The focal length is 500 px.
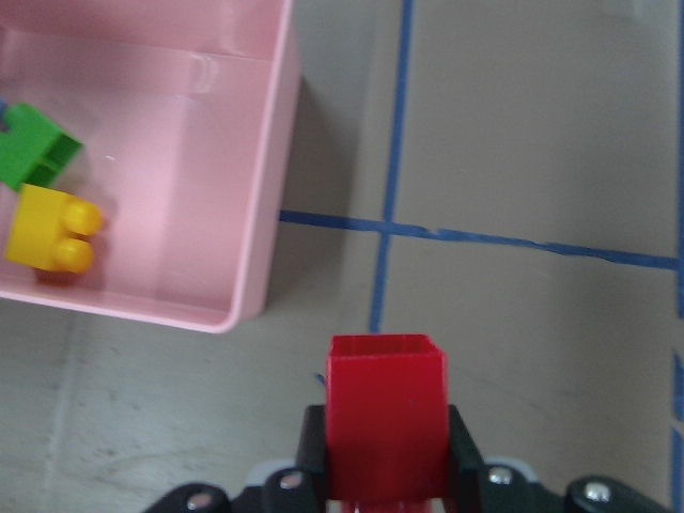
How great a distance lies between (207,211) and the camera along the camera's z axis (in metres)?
0.418

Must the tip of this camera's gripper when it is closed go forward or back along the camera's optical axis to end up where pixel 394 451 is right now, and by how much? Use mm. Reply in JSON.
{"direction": "back", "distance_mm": 34}

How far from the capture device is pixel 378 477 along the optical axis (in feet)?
0.409

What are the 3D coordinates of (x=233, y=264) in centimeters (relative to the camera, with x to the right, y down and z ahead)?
(-9.2, 0.7, 41.1)

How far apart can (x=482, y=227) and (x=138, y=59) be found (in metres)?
0.332

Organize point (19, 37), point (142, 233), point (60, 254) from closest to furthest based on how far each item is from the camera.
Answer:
point (60, 254) < point (142, 233) < point (19, 37)

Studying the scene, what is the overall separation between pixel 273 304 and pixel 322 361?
0.202ft

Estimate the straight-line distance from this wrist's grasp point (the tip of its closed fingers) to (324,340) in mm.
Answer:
243

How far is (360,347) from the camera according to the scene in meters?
0.138

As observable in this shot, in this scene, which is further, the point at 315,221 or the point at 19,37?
the point at 19,37

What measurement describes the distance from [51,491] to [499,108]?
48.3cm

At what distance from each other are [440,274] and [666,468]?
0.222 meters

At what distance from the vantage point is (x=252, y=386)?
1.313 feet

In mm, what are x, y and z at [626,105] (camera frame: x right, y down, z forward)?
(234, -125, 410)

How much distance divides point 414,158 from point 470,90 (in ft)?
0.250

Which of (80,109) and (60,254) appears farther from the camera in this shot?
(80,109)

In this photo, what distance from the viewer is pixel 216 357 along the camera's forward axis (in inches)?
15.95

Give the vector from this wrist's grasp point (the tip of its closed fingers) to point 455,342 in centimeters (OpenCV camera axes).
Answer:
(7.7, 1.0, 23.4)

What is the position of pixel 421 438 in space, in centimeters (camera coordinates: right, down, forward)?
(2.0, 4.6, 12.6)

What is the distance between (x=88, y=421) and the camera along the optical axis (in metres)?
0.405

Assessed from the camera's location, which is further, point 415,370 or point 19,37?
point 19,37

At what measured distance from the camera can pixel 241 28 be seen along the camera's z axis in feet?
1.284

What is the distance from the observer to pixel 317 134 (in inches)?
16.67

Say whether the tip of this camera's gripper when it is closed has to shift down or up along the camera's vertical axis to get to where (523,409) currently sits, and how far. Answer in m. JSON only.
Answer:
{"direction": "down", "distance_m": 0.061}

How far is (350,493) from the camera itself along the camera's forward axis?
0.107 m

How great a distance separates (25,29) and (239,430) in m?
0.401

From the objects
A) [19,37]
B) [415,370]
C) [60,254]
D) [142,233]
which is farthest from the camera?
[19,37]
